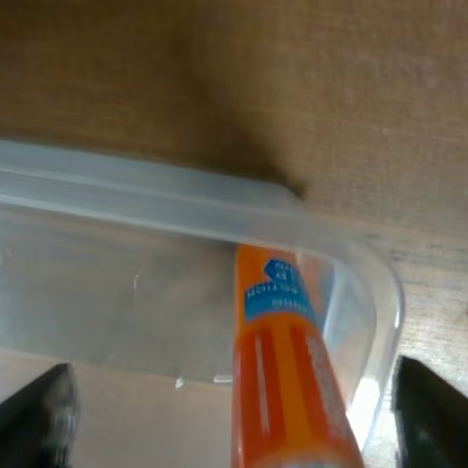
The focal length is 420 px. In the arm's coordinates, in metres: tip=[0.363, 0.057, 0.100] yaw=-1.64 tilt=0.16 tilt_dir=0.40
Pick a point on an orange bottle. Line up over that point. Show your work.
Orange bottle: pixel (293, 433)
Spot straight below the gripper: (236, 241)
Error right in the image ≈ 0.015 m
Error up in the image ≈ 0.001 m
Image right, in the arm's axes = (cos(yaw), sin(yaw)) = (cos(-1.64), sin(-1.64)) = (-0.069, -0.998)
Image up, in the arm's axes = (-sin(yaw), cos(yaw)) = (0.998, -0.069)
Move = error right × image right + error up × image up = 0.015 × (-0.069, -0.998) + 0.001 × (0.998, -0.069) = (0.000, -0.015) m
Target = tip + move = (0.363, 0.057) + (0.000, -0.015) = (0.363, 0.042) m
Length of the move = √(0.000² + (-0.015)²) = 0.015 m
Lined up before the move (within 0.02 m)? 0.015 < 0.02, so yes
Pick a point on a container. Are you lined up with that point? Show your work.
Container: pixel (12, 258)
Spot straight below the gripper: (236, 241)
Error right in the image ≈ -0.112 m
Error up in the image ≈ -0.012 m
Image right, in the arm's axes = (cos(yaw), sin(yaw)) = (cos(-1.64), sin(-1.64)) = (-0.069, -0.998)
Image up, in the arm's axes = (-sin(yaw), cos(yaw)) = (0.998, -0.069)
Move = error right × image right + error up × image up = -0.112 × (-0.069, -0.998) + (-0.012) × (0.998, -0.069) = (-0.004, 0.113) m
Target = tip + move = (0.363, 0.057) + (-0.004, 0.113) = (0.359, 0.170) m
Length of the move = √((-0.004)² + 0.113²) = 0.113 m
Lined up (within 0.02 m)? 0.113 ≥ 0.02, so no
